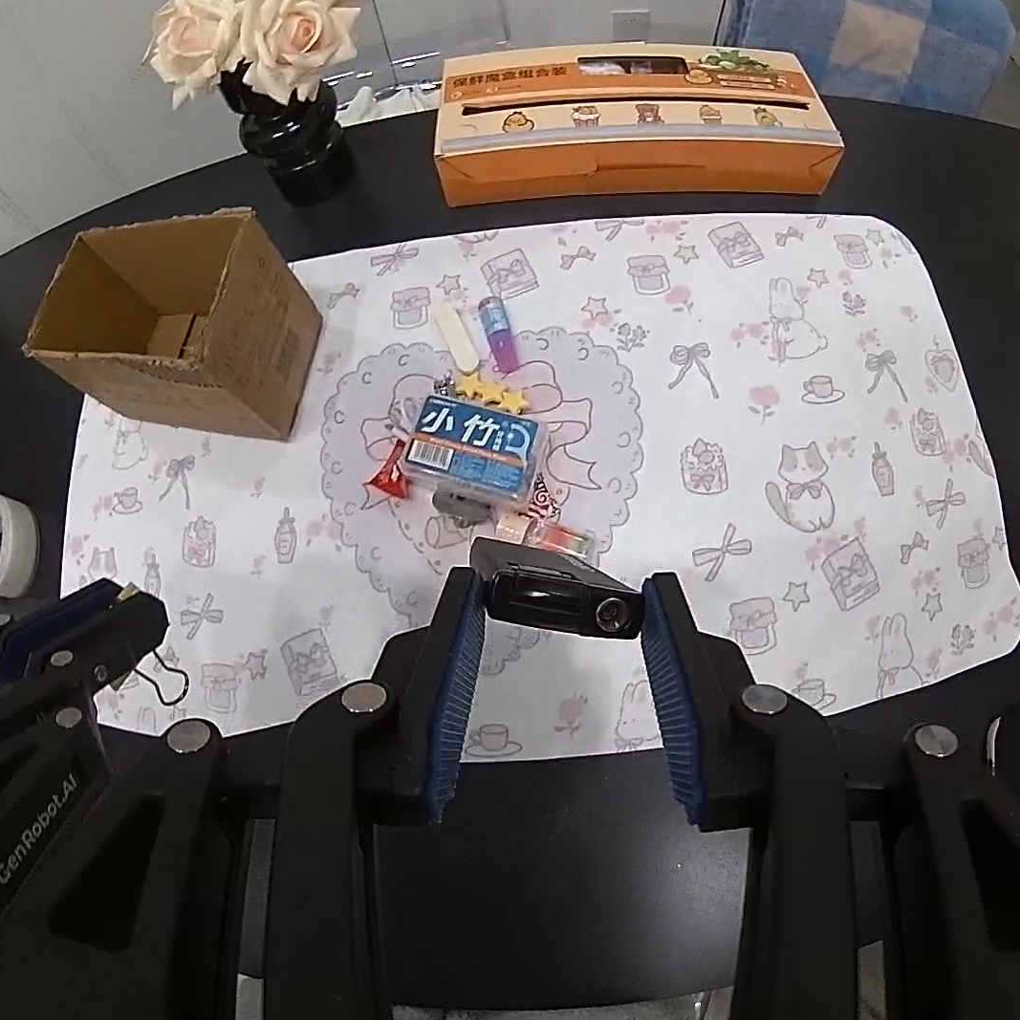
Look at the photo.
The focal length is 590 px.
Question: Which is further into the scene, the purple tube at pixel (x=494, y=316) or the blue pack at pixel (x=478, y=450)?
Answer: purple tube

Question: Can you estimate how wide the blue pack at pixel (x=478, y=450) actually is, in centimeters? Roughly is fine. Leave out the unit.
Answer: 6

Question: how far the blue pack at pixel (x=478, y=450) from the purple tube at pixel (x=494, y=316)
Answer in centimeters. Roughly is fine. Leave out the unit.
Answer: 11

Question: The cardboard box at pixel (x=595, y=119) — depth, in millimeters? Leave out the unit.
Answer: 416

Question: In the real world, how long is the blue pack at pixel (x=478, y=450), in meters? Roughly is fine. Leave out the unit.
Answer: 0.08

